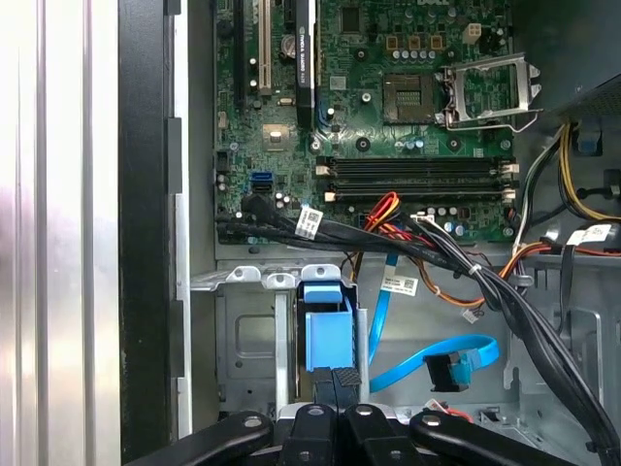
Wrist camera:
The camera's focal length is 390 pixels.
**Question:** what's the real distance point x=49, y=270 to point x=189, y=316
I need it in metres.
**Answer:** 0.240 m

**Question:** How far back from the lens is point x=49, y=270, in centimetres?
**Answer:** 32.7 cm

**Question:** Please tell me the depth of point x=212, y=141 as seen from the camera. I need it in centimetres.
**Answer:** 30.8 cm

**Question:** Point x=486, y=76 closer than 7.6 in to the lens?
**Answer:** no

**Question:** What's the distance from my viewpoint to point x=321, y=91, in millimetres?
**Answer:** 316 mm

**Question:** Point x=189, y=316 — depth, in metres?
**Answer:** 0.160 m

